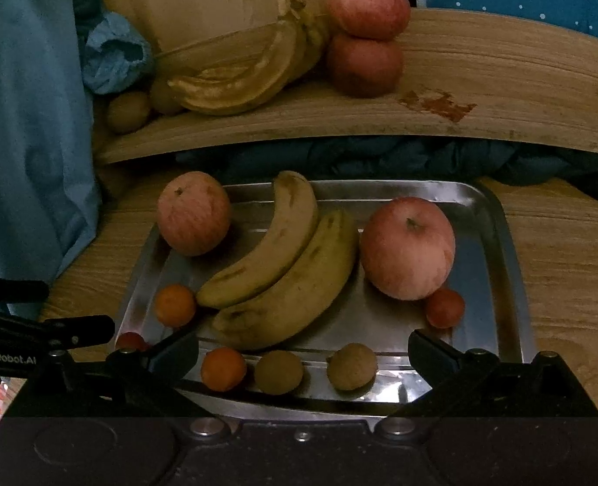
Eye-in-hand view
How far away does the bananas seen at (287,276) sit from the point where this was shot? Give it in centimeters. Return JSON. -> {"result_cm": 20.9}
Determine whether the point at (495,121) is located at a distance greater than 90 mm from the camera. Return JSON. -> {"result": true}
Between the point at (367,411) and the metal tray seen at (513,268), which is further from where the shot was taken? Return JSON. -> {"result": "metal tray seen at (513,268)"}
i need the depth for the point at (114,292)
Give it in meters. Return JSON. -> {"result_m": 0.276}
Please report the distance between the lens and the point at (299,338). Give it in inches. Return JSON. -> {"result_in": 8.3}
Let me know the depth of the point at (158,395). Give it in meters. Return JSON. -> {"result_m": 0.065}
